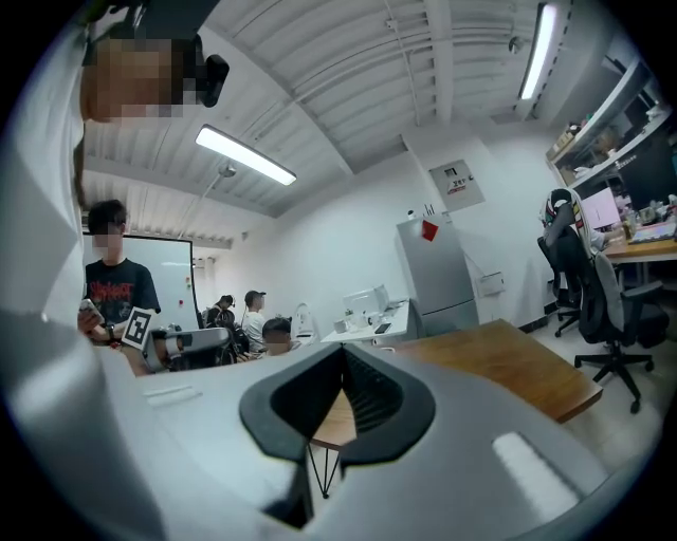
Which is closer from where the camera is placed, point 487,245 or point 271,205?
point 487,245

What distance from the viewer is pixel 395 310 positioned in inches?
55.37

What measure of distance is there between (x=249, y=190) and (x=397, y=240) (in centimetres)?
244.0

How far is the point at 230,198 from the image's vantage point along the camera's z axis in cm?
218.8

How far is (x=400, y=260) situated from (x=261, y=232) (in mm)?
2907

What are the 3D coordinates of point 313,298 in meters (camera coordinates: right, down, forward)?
(-0.451, 0.521, 2.560)

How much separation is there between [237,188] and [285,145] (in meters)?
1.103

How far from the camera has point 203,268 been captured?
167.88 inches

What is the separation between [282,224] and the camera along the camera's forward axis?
2.958 m

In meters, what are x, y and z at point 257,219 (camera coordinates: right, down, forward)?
(-1.843, -1.051, 3.206)

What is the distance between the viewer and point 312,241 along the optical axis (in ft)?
8.554

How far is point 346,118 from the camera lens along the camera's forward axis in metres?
1.519

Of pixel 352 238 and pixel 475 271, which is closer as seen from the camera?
pixel 475 271

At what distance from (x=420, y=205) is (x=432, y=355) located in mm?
1872

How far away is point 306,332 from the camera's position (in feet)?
8.527

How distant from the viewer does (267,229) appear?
10.411 ft

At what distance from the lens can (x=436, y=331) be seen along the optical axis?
4.103 ft

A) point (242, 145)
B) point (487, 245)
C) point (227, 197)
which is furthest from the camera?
point (227, 197)

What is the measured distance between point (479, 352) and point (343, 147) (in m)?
2.572

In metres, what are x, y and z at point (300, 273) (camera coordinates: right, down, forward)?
(-0.693, 0.110, 2.697)

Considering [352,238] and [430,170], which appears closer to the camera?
[430,170]

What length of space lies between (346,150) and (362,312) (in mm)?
2205

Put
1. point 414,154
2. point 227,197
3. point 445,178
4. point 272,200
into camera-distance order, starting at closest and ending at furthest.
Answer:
point 445,178 < point 414,154 < point 227,197 < point 272,200
